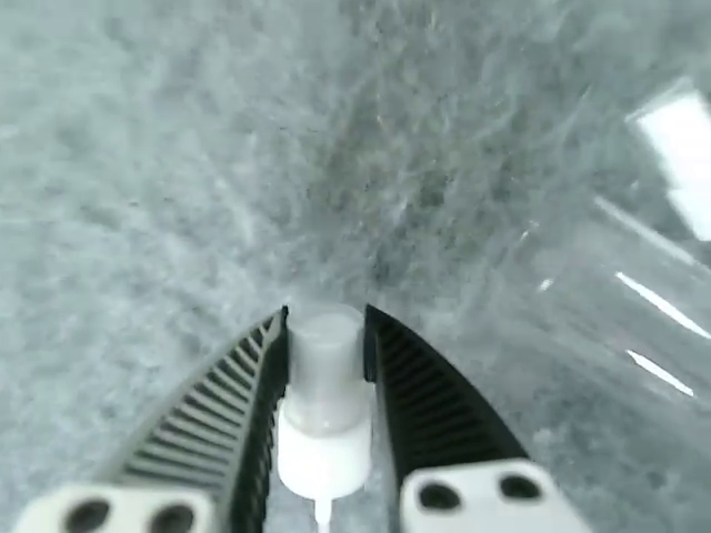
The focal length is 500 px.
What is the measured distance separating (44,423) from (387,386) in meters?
0.138

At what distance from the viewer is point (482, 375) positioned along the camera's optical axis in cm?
15.3

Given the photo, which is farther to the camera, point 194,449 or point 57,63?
point 57,63

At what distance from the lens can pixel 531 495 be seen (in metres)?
0.076

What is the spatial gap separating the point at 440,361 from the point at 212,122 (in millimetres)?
93

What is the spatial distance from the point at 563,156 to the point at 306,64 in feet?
0.245

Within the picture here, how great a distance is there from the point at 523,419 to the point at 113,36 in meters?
0.164

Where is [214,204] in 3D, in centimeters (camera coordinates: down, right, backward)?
(-2.0, -4.1, -15.0)

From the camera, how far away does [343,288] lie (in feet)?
0.498

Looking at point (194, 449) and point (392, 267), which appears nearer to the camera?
point (194, 449)

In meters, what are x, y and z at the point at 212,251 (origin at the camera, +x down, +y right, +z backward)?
(-0.006, -0.043, -0.153)

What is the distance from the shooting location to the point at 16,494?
0.182m

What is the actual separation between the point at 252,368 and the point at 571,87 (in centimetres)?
10.8

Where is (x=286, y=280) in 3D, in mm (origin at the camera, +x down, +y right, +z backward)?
(3, -21, -153)

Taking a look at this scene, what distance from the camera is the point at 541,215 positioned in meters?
0.141

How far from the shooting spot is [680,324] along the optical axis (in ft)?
0.473

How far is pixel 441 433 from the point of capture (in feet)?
0.293

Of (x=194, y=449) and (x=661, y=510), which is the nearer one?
(x=194, y=449)

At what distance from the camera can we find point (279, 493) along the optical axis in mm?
170

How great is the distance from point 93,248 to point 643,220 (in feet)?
0.532

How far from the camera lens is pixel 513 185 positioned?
14.0 centimetres
